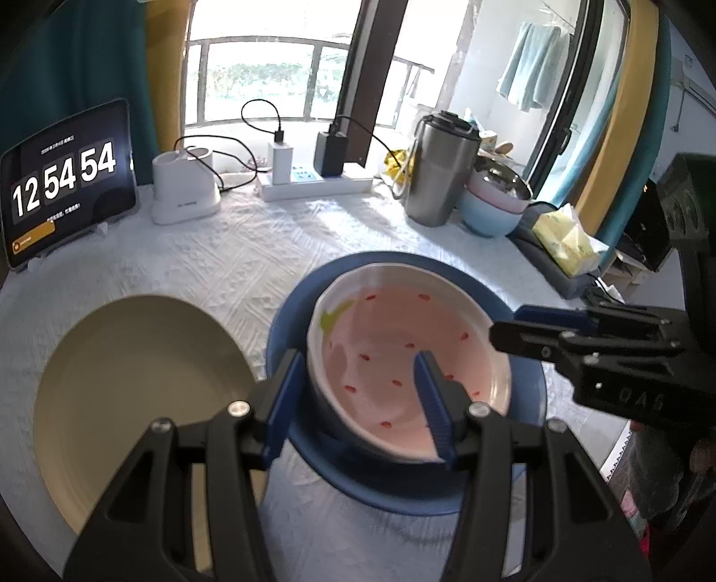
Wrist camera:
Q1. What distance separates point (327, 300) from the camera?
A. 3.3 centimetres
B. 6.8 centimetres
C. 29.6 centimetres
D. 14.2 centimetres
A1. D.

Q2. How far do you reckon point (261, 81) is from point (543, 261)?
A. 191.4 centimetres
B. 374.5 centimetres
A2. A.

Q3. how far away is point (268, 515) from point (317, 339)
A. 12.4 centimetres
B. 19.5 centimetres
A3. A.

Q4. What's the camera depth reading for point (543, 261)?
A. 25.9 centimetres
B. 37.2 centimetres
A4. B.

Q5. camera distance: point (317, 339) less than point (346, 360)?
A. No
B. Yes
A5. B.

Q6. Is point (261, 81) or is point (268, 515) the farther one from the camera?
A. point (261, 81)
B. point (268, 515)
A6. A.

